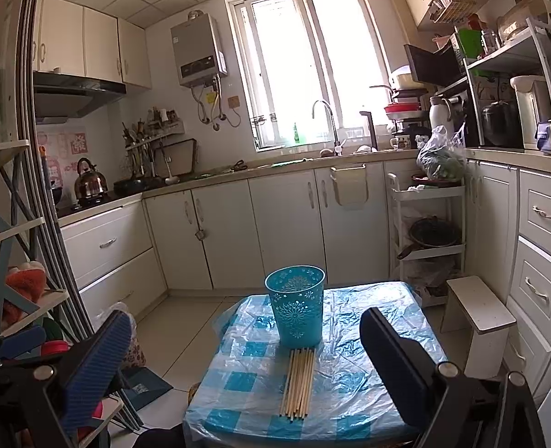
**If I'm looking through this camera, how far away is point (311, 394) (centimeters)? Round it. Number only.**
45

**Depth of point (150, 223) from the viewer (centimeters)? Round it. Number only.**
175

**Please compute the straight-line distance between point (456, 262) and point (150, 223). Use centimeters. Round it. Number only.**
186

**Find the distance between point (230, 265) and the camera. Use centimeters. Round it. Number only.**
172

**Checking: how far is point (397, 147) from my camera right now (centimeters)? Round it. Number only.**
152

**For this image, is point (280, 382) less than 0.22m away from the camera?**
no

